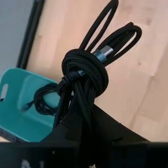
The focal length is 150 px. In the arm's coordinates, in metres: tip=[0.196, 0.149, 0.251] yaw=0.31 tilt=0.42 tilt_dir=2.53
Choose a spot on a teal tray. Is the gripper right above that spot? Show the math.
Teal tray: pixel (14, 106)
Where the gripper would land: (103, 92)
Gap right in the picture ~ -0.230 m
Gap up in the picture ~ -0.039 m
Picture right, in the arm's axes = (cos(yaw), sin(yaw)) = (cos(0.31), sin(0.31)) = (0.952, 0.305)
Picture up, in the arm's axes = (-sin(yaw), cos(yaw)) = (-0.305, 0.952)
Move = gap right * picture right + gap up * picture up = -0.230 * (0.952, 0.305) + (-0.039) * (-0.305, 0.952) = (-0.207, -0.107) m
New position = tip + move = (0.196, 0.149) + (-0.207, -0.107) = (-0.011, 0.042) m
Length of the move = sqrt((-0.207)**2 + (-0.107)**2) = 0.233 m
Lined up (within 0.02 m)? 0.233 >= 0.02, so no
